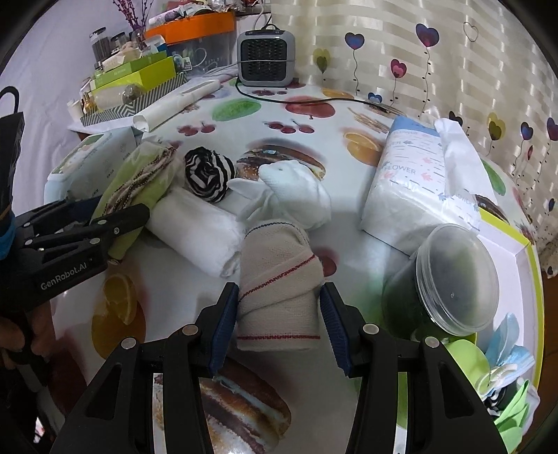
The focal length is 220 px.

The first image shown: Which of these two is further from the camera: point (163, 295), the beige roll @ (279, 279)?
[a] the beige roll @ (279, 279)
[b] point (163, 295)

[b] point (163, 295)

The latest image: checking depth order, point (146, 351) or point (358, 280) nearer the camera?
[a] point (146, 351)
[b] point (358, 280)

[a] point (146, 351)

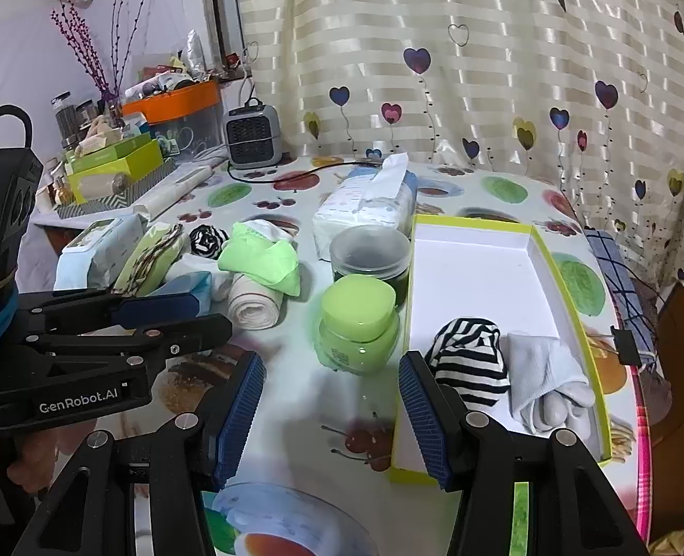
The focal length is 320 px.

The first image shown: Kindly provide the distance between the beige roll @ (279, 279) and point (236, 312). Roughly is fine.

29 mm

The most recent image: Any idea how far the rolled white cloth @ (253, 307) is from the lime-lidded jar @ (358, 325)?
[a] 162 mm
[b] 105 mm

[b] 105 mm

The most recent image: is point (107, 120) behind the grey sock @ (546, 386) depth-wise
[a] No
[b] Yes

[b] Yes

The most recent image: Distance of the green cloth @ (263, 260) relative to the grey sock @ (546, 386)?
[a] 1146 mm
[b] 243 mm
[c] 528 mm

[b] 243 mm

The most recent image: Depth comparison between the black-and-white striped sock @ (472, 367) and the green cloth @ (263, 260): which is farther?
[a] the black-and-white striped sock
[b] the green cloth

[b] the green cloth

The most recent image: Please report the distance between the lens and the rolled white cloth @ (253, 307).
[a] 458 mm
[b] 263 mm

[b] 263 mm

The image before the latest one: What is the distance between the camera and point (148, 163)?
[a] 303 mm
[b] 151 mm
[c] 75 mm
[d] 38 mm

[b] 151 mm

